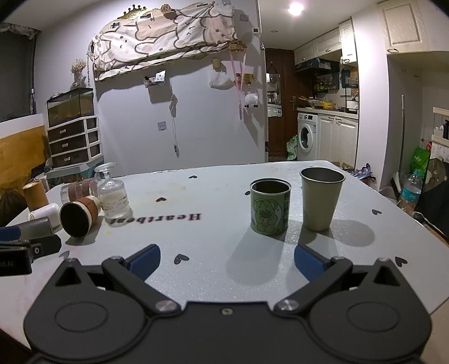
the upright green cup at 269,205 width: 7 cm.
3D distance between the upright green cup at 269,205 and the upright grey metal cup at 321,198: 9 cm.
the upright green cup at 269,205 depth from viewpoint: 34 cm.
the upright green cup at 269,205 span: 11 cm.
